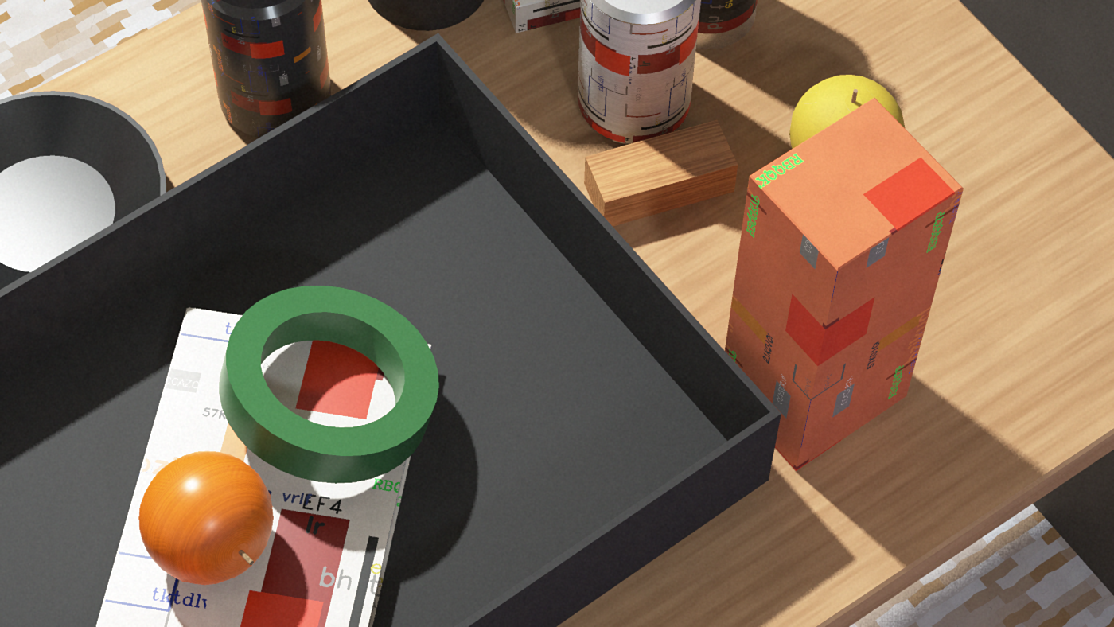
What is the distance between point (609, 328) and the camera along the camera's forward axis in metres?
1.39

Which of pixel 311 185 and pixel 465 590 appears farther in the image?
pixel 311 185

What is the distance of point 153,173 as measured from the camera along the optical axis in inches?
55.57

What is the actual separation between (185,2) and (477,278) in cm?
108.4

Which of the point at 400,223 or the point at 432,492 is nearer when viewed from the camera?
the point at 432,492

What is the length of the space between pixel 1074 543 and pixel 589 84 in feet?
2.84

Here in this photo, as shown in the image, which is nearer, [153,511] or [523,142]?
[153,511]

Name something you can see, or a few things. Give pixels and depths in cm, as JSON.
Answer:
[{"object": "box", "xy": [839, 276], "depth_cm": 117.4}]

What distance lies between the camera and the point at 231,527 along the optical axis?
1.24m

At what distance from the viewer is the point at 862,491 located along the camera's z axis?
1.34 m

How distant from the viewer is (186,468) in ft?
4.09

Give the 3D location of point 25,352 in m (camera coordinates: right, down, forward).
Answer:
(-0.288, 0.021, 1.361)

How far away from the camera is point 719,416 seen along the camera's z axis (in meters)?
1.34

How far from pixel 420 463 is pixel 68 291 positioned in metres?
0.21

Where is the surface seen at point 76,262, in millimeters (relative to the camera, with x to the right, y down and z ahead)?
(-254, -27, 1328)

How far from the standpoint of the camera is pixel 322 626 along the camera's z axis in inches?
50.11

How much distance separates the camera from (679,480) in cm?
125.7

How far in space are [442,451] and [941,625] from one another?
849mm
